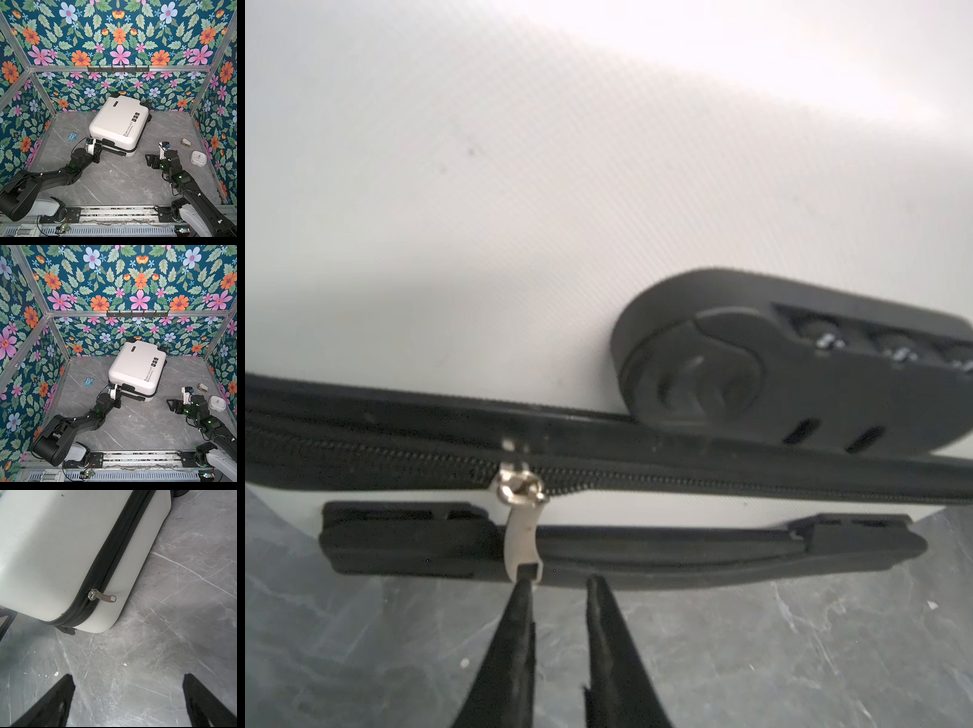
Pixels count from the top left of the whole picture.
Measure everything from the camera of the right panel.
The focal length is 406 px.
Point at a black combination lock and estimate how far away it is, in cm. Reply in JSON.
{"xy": [812, 372], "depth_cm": 7.6}
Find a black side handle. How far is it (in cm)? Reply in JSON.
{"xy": [634, 548], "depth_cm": 13.9}
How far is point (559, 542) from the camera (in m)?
0.132
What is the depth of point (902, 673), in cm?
20.3
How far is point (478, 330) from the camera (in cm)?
7.8
